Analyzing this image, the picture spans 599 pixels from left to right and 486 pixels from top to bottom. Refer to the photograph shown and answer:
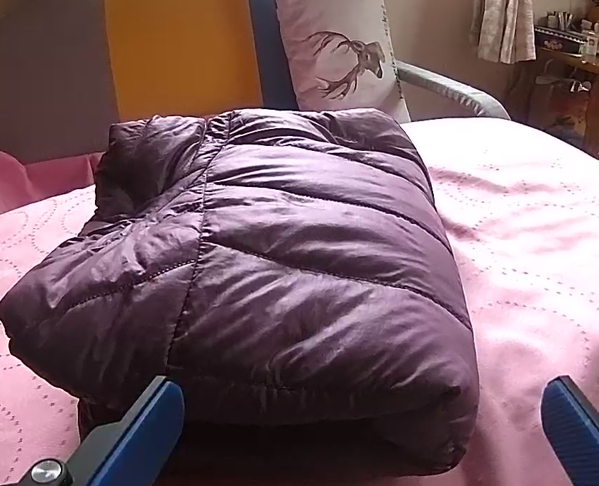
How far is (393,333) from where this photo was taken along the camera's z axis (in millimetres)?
171

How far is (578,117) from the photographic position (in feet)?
4.93

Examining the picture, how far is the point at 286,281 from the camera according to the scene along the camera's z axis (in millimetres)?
188

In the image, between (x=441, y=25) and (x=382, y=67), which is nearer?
(x=382, y=67)

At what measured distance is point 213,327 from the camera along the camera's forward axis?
0.548 feet

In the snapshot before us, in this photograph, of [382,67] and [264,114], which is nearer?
[264,114]

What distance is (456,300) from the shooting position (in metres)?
0.20

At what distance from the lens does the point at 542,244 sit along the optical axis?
0.36m

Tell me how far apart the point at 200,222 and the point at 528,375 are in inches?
8.42

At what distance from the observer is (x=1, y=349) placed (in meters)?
0.29

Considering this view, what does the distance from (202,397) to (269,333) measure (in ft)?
0.12

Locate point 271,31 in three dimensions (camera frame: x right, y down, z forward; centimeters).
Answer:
(-8.8, -56.1, 106.5)

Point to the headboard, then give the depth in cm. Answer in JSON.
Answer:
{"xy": [162, 35], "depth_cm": 100.0}

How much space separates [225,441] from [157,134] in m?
0.20

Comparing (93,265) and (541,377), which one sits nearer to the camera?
(93,265)

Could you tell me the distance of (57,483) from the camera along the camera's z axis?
66 mm

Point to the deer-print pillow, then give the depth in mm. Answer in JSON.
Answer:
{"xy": [339, 42], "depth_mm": 1018}

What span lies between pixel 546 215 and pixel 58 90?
111.3cm

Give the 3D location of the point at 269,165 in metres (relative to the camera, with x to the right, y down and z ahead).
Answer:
(-0.019, -0.048, 0.271)
